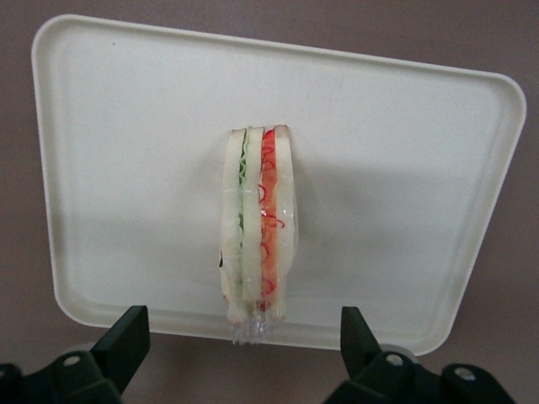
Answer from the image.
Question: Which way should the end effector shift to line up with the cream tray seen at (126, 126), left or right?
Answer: Going by the photo, left.

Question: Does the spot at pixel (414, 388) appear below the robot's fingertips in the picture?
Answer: Yes.

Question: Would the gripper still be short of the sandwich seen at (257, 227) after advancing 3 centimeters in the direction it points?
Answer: yes

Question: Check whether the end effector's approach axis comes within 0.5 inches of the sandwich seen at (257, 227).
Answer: no

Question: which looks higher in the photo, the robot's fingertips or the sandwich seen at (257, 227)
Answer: The sandwich seen at (257, 227) is higher in the photo.

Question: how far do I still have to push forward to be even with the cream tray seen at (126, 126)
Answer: That'd be 12.0 centimeters.

